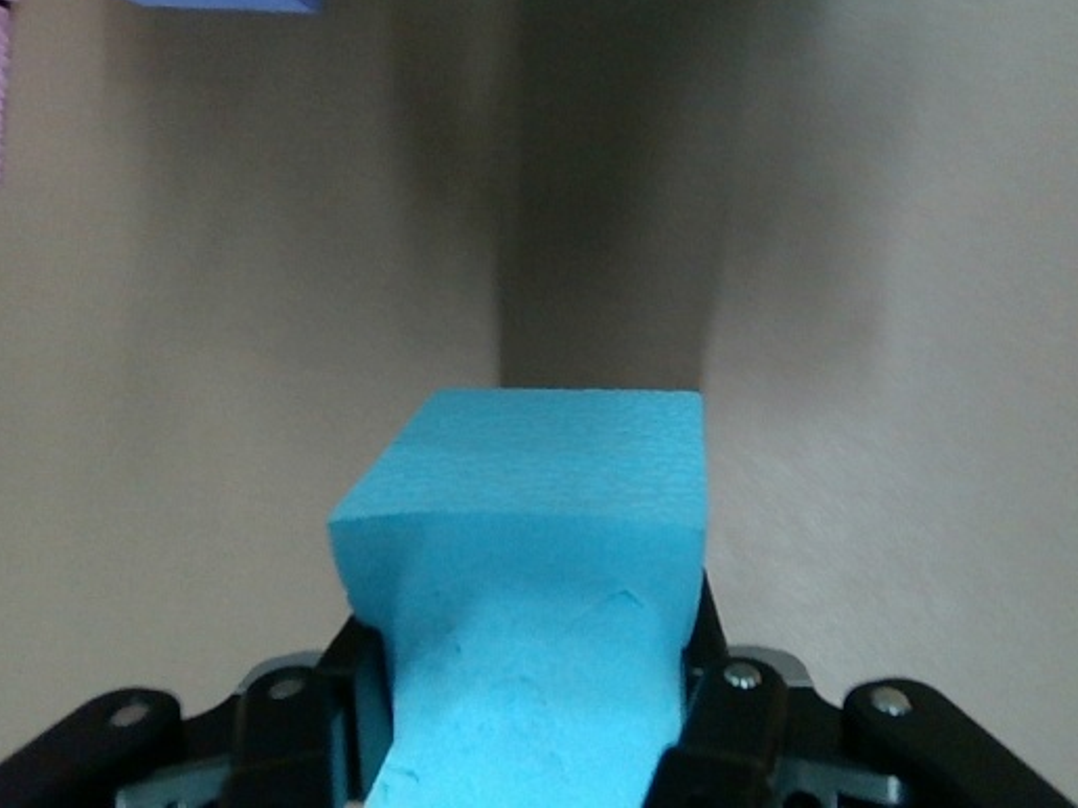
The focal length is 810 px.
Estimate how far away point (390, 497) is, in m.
0.124
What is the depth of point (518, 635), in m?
0.123
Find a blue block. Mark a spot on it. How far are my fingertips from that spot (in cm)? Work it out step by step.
Where the fingertips would meet: at (542, 604), depth ≈ 16.4 cm
Blue block: at (518, 545), depth ≈ 11.9 cm
Forward = object depth - fingertip depth = 11.9 - 16.4 = -4.5 cm
Right of the fingertips ≈ -0.1 cm
Down from the fingertips ≈ -2.5 cm
Straight-line distance = √(forward² + right² + down²) = √((-4.5)² + (-0.1)² + (-2.5)²) = 5.1 cm
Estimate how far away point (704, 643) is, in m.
0.127
